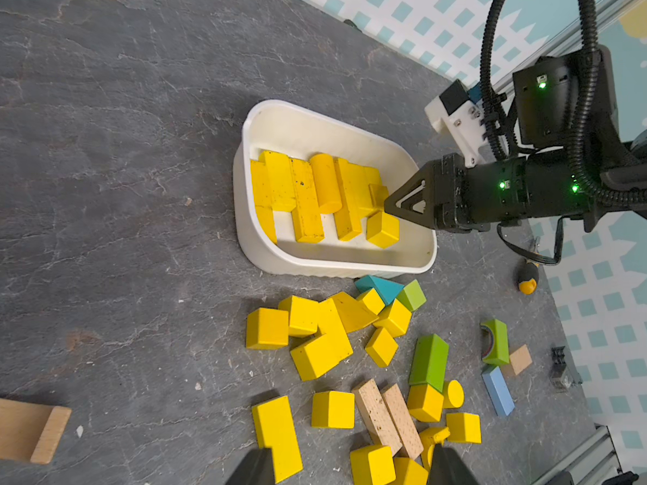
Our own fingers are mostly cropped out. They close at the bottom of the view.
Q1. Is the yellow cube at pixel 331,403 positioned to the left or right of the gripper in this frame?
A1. Left.

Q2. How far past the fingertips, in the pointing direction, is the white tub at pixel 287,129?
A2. Approx. 35.0 centimetres.

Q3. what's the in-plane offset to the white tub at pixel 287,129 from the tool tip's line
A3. 6.5 centimetres left; 3.2 centimetres up.

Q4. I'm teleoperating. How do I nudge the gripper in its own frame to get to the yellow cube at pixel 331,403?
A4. 1.6 centimetres left; 17.0 centimetres down; 18.3 centimetres forward.

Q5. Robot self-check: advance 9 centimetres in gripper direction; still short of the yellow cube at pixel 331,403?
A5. Yes.

